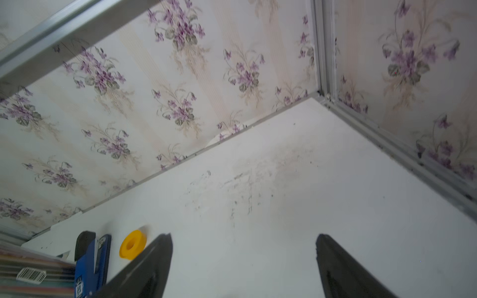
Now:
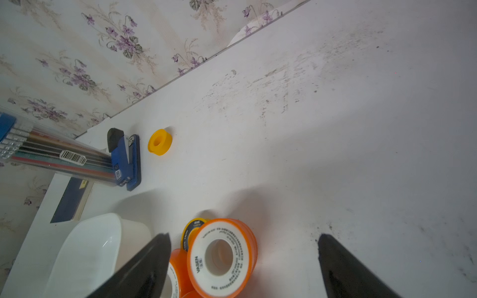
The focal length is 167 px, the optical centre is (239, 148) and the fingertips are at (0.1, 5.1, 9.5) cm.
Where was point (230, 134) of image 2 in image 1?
[203, 235]
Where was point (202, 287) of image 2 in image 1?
out of view
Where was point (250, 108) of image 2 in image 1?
[222, 209]
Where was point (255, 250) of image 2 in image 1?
out of view
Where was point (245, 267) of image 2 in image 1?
out of view
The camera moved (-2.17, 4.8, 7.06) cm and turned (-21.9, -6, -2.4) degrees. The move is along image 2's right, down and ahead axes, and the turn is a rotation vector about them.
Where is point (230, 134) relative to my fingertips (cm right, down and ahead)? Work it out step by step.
Same point in image 1: (203, 235)
Lens distortion: small, but non-square pixels can throw off triangulation
Estimated depth ≈ 31.4 cm
Right of the camera ≈ -1.7 cm
Down from the camera ≈ -2.4 cm
Offset = (right, down, depth) − fingertips = (-1.7, -2.4, 31.4) − (0.1, 5.1, 9.5) = (-1.8, -7.5, 21.9) cm
Would the fingertips close on that exact spot? no
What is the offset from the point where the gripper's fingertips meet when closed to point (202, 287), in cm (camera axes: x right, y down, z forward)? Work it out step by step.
Same point in image 1: out of view, so can't triangulate
Estimated depth ≈ 17.3 cm
Right of the camera ≈ -3.9 cm
Down from the camera ≈ 13.5 cm
Offset = (right, down, depth) − fingertips = (-3.9, 13.5, 17.3) − (0.1, 5.1, 9.5) = (-4.0, 8.4, 7.8) cm
Would the fingertips close on that exact spot? no
